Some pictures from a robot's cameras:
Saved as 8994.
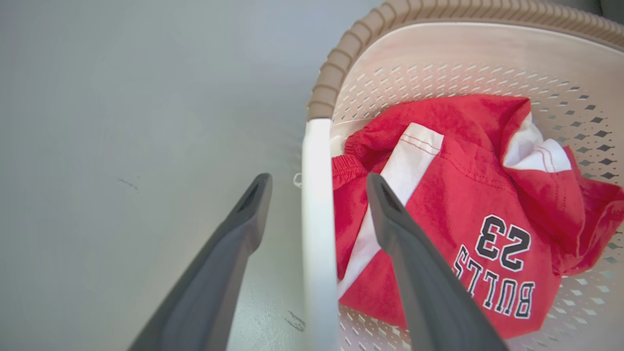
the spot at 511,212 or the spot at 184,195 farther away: the spot at 184,195
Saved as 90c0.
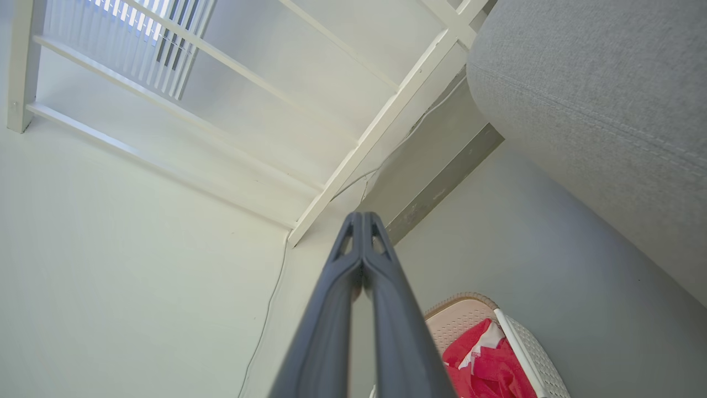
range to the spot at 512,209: 0.551m
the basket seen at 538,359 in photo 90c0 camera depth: 0.324m
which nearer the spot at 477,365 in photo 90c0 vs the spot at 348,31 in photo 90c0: the spot at 477,365 in photo 90c0
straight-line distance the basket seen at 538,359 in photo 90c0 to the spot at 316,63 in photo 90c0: 0.885m
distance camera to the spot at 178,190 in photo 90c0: 0.842m
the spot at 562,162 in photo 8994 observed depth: 0.146m
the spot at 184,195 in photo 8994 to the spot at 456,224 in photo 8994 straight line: 0.229m
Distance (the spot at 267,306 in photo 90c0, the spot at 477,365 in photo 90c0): 0.735m
